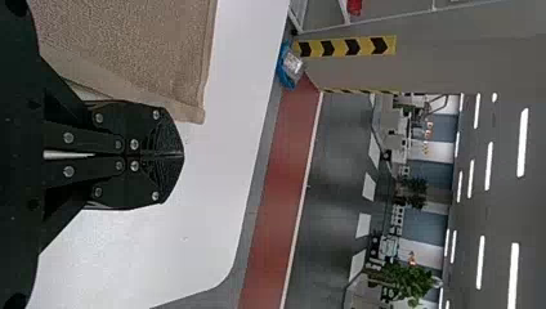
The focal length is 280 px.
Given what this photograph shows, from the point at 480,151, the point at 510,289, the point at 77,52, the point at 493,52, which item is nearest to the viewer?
the point at 77,52

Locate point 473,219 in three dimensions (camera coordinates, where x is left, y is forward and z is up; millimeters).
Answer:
(-5740, 8114, -1940)

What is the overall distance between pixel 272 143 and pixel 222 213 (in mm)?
1962

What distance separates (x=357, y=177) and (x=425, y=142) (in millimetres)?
9610

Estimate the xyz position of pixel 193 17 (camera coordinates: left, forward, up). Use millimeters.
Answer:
(85, 283, 139)

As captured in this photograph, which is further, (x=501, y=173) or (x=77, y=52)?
(x=501, y=173)

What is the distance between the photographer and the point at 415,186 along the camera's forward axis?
44.014ft

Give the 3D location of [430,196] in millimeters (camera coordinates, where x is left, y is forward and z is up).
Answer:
(-7252, 13135, -2034)

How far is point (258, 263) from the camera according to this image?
234.6cm

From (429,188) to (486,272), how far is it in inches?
292.75

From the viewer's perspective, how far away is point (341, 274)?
5233 mm

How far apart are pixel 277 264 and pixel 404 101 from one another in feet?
25.831

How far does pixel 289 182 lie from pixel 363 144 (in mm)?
3566

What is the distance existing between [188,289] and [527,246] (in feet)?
19.324

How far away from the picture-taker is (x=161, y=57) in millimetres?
257

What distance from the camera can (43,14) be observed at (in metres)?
0.179

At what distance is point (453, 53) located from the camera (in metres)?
1.865

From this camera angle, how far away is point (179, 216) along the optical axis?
0.984ft

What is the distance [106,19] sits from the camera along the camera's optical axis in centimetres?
21.2

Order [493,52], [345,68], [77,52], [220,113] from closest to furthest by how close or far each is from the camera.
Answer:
[77,52]
[220,113]
[493,52]
[345,68]

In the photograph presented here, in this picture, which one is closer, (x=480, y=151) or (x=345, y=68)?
(x=345, y=68)

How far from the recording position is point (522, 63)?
1.837 metres
